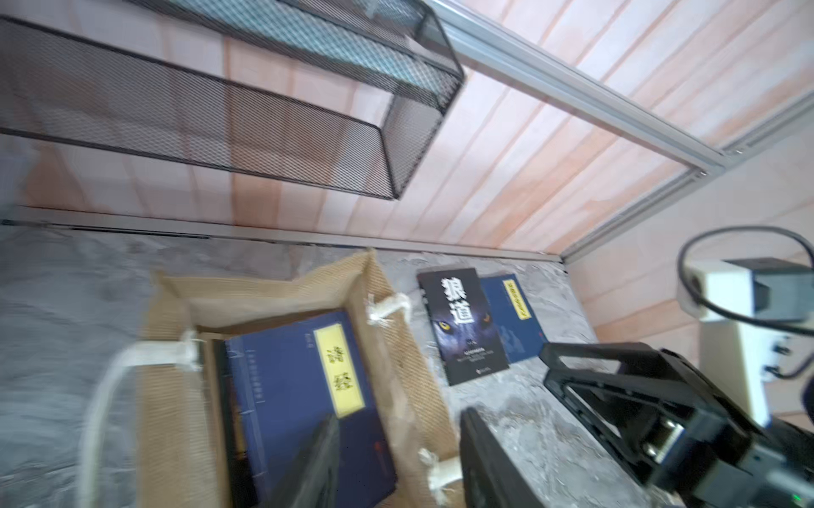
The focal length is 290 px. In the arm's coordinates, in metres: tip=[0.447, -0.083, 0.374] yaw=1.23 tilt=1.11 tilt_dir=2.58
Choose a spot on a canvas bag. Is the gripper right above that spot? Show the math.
Canvas bag: at (224, 307)
Spot straight below the gripper: (290, 454)
Offset right in the image: about -0.092 m
Offset up in the image: about 0.098 m
Image right, in the arm's axes = (cos(yaw), sin(yaw)) = (cos(1.23), sin(1.23)) = (0.334, 0.942)
Image up, in the arm's axes = (-sin(yaw), cos(yaw)) = (-0.942, 0.334)
Move = offset right * image right + offset up * image up = -0.092 * (0.334, 0.942) + 0.098 * (-0.942, 0.334) = (-0.123, -0.054) m
New position = tip + move = (0.447, -0.083) + (-0.123, -0.054) = (0.324, -0.137) m
Distance to move = sqrt((-0.123)^2 + (-0.054)^2) = 0.134 m
Lined up (within 0.02 m)? 0.134 >= 0.02, so no
